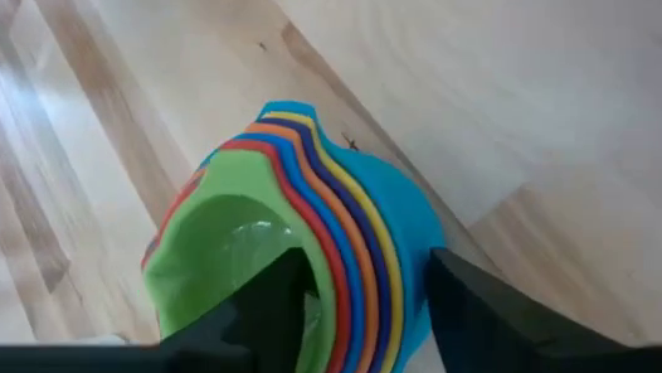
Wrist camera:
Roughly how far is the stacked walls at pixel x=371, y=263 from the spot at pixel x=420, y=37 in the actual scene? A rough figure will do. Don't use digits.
Seven centimetres.
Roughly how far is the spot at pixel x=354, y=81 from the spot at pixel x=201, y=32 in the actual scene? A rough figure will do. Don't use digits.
Seven centimetres.
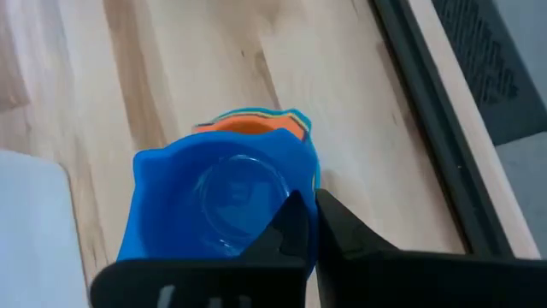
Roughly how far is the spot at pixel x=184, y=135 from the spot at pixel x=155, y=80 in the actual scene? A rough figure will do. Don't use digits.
Six centimetres.
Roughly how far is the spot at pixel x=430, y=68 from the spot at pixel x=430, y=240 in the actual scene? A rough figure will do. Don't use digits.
Twelve centimetres.
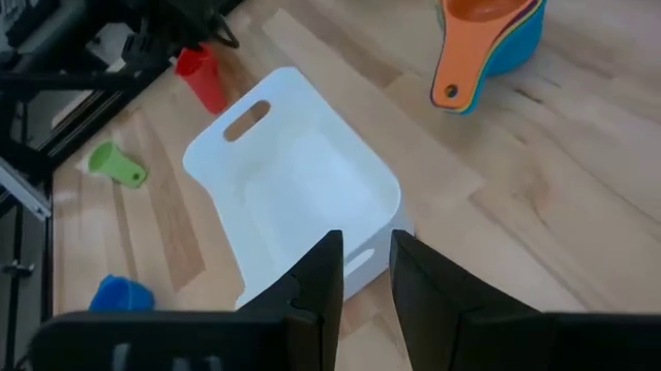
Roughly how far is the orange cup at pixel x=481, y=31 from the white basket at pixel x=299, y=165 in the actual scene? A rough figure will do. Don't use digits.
Twenty centimetres.
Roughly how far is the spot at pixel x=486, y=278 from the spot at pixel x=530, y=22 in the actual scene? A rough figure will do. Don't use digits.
Twenty centimetres.
